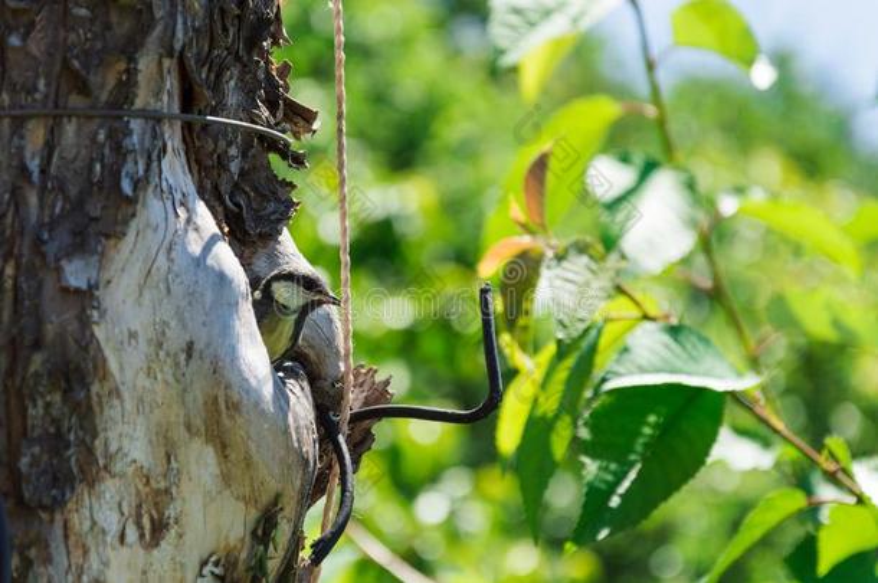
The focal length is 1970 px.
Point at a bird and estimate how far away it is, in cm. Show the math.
Position in the image: (288, 308)
Edge pixels: (265, 346), (308, 274)
Apparent span = √((308 − 265)² + (346 − 274)²) = 84 px
Actual span ≈ 2.9 cm
Distance from the camera = focal length × actual span / apparent span = 1970 × 2.9 / 84 = 68.0 cm
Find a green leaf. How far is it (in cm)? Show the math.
Position in the image: (553, 421)
Edge pixels: (534, 537), (592, 326)
Apparent span = √((592 − 534)² + (537 − 326)²) = 219 px
Actual span ≈ 8.8 cm
Distance from the camera = focal length × actual span / apparent span = 1970 × 8.8 / 219 = 79.2 cm
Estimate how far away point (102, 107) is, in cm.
62.1
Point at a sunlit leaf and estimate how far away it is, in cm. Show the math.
Position in the image: (649, 423)
Edge pixels: (589, 541), (695, 331)
Apparent span = √((695 − 589)² + (541 − 331)²) = 235 px
Actual span ≈ 9.4 cm
Distance from the camera = focal length × actual span / apparent span = 1970 × 9.4 / 235 = 78.8 cm
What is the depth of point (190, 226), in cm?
63.4
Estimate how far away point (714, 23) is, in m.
0.851
